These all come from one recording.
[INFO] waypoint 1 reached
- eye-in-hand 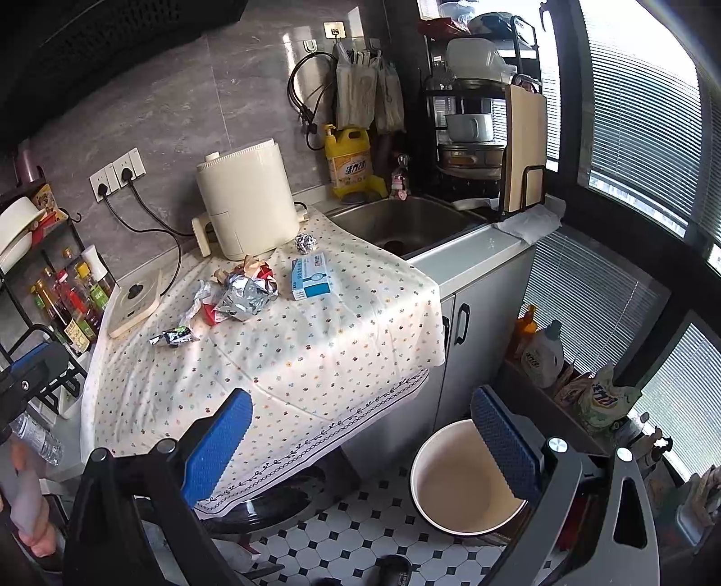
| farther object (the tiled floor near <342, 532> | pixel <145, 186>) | the tiled floor near <342, 532> |
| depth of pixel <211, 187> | 48.3cm |
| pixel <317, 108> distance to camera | 66.6cm |
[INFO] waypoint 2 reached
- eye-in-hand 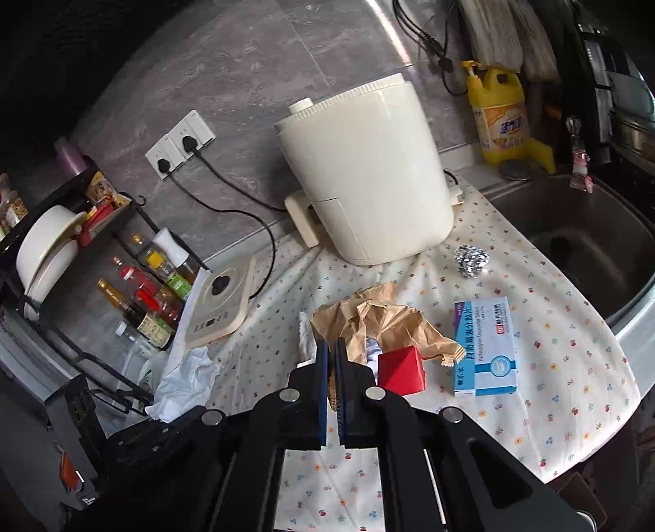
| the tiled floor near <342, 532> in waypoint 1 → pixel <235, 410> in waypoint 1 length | 113.2cm |
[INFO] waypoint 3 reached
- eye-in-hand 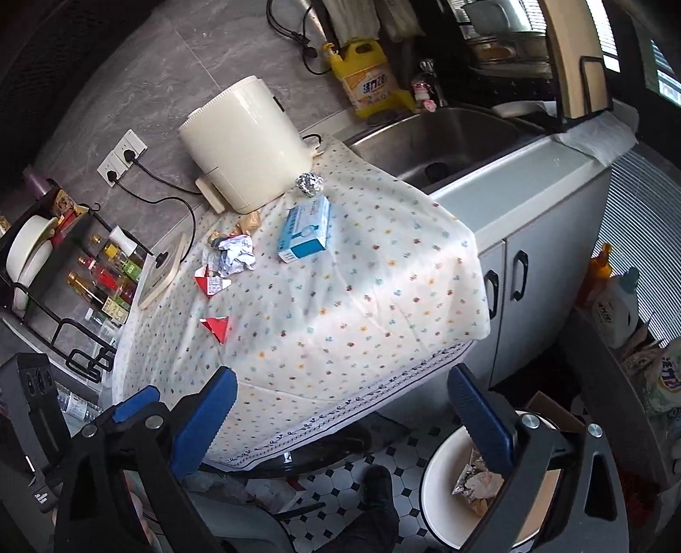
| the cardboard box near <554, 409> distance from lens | 43.1cm |
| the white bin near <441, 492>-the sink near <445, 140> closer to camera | the white bin |
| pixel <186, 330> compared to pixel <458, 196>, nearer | pixel <458, 196> |
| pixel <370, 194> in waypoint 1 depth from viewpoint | 80.1cm |
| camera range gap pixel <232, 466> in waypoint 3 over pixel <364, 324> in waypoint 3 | 14.9cm |
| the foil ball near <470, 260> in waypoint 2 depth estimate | 26.4cm |
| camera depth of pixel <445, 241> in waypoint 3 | 26.0cm |
